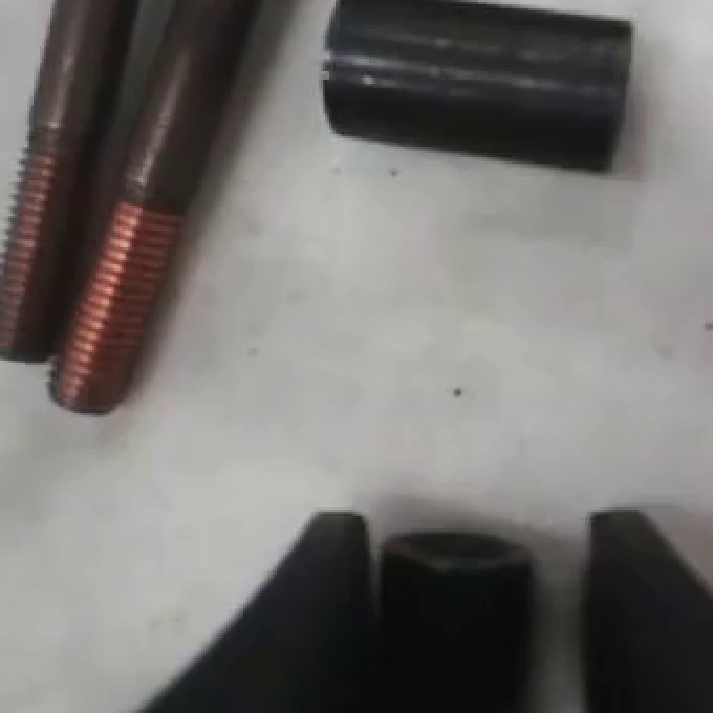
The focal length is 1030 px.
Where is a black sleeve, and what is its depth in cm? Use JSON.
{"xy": [451, 665], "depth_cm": 10.8}
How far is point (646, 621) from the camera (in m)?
0.09
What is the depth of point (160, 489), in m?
0.14
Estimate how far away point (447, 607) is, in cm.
10.8
